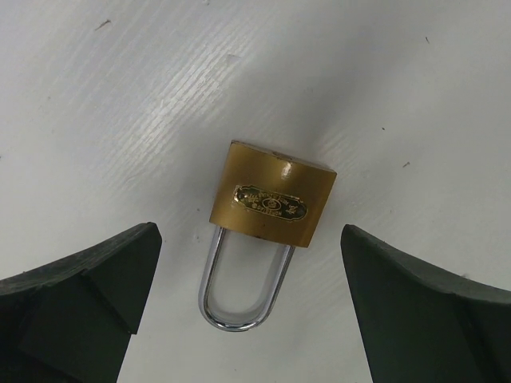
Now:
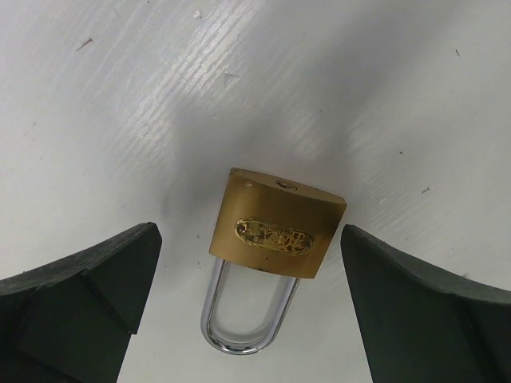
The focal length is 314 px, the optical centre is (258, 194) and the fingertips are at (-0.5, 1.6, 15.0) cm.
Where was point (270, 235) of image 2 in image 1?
[267, 201]
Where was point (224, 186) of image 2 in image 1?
[225, 155]
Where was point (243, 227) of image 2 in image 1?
[242, 194]
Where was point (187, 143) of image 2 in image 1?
[191, 118]
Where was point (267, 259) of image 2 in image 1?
[264, 226]
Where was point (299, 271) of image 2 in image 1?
[294, 239]
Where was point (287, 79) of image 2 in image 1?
[283, 59]
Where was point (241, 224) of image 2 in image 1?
[240, 191]
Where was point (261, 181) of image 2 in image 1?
[260, 150]
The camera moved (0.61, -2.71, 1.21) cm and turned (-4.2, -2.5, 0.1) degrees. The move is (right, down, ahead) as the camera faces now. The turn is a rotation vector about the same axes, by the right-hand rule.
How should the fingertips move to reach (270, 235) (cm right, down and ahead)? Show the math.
Same point in image 1: (267, 201)
Lens distortion: small
With the camera's turn undone = (267, 201) rotated by (4.2, 2.5, -0.1) degrees = (281, 178)
Parallax in y = 178 - 235 = -57 px
Pixels from centre = 178 - 194 = -16 px
Depth = (focal length · move down - pixels from centre · move ahead) / parallax = (314 · (-2.71) - (-16) · 1.21) / (-57) = (-850.94 - (-19.36)) / (-57) = -831.58 / (-57) = 14.6 cm
Right of the camera = (x - centre x) · depth / focal length = (270 - 258) · 14.6 / 314 = 0.6 cm
Down from the camera = (y - centre y) · depth / focal length = (235 - 194) · 14.6 / 314 = 1.9 cm
From the fingertips = (right, down, depth) - fingertips = (0.6, 1.9, 14.6) - (-0.5, 1.6, 15.0) = (1.1, 0.3, -0.4) cm
Between the fingers? yes
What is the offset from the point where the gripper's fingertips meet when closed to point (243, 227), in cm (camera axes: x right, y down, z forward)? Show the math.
Same point in image 1: (242, 194)
Lens distortion: small
With the camera's turn undone = (242, 194) rotated by (4.2, 2.5, -0.1) degrees = (256, 171)
Parallax in y = 171 - 227 = -56 px
Pixels from centre = 171 - 194 = -23 px
Depth = (focal length · move down - pixels from centre · move ahead) / parallax = (314 · (-2.71) - (-23) · 1.21) / (-56) = (-850.94 - (-27.83)) / (-56) = -823.11 / (-56) = 14.7 cm
Right of the camera = (x - centre x) · depth / focal length = (243 - 258) · 14.7 / 314 = -0.7 cm
Down from the camera = (y - centre y) · depth / focal length = (227 - 194) · 14.7 / 314 = 1.5 cm
From the fingertips = (right, down, depth) - fingertips = (-0.7, 1.5, 14.7) - (-0.5, 1.6, 15.0) = (-0.2, -0.1, -0.3) cm
Between the fingers? yes
